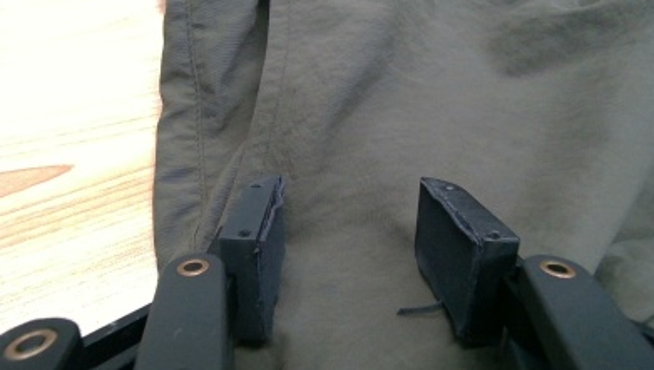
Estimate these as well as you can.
what is the distance from camera to point 240,136 minus the distance to point 332,277 23 millimeters
what is the distance from camera to point 82,151 minus the distance to point 290,246 21 millimeters
what is the distance from camera to point 467,15 minus the distance to point 168,92 52 millimeters
